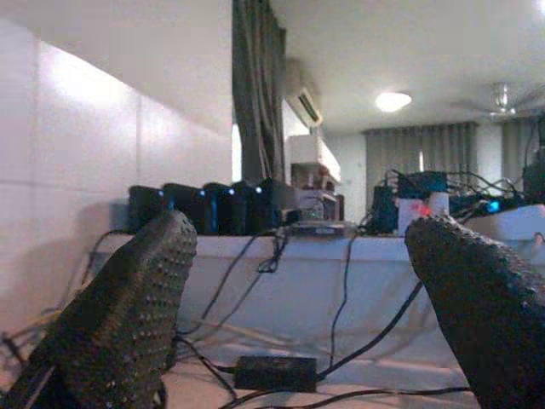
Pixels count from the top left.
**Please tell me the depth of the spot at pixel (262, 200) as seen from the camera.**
66.7 centimeters.

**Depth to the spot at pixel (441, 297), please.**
8.3 centimeters.

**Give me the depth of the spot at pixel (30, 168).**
60.6 centimeters.

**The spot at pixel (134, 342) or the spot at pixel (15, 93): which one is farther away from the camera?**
The spot at pixel (15, 93).

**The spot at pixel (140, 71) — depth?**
88.5 centimeters.

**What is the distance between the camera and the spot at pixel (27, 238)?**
59.5 centimeters.

